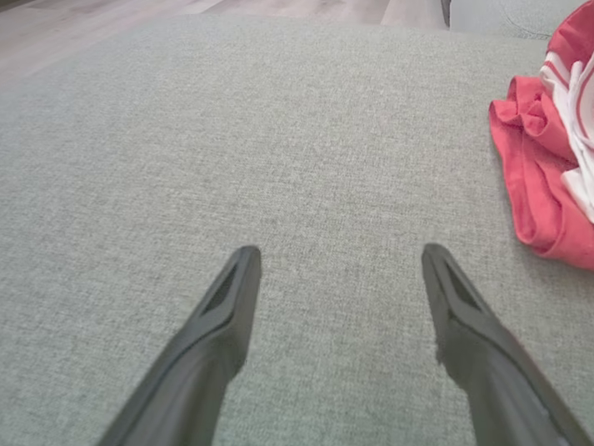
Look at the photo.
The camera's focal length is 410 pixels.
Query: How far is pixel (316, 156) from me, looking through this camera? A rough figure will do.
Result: About 8 in
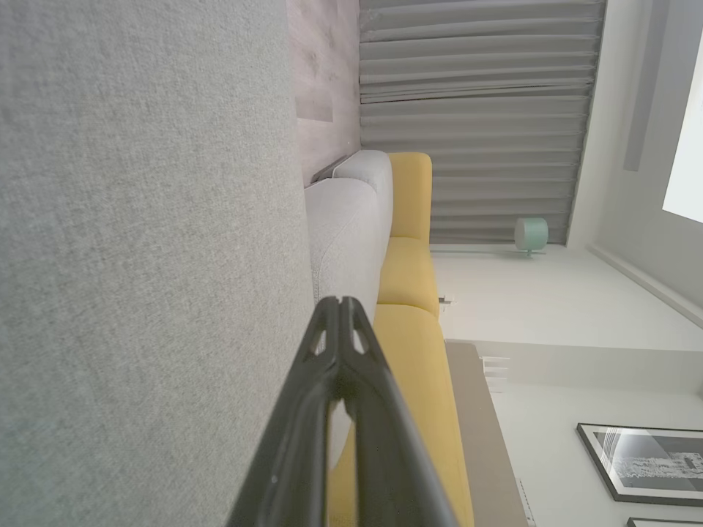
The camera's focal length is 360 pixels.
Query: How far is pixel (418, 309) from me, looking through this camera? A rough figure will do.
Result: About 69 in
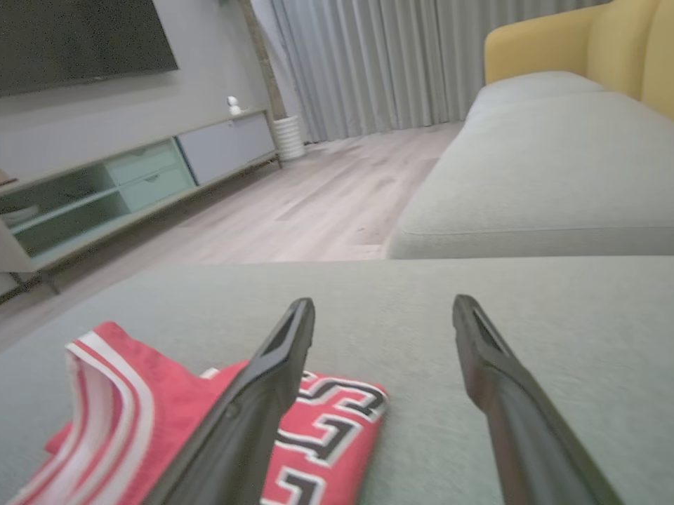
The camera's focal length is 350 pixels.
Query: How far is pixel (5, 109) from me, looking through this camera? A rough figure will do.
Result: About 70 in
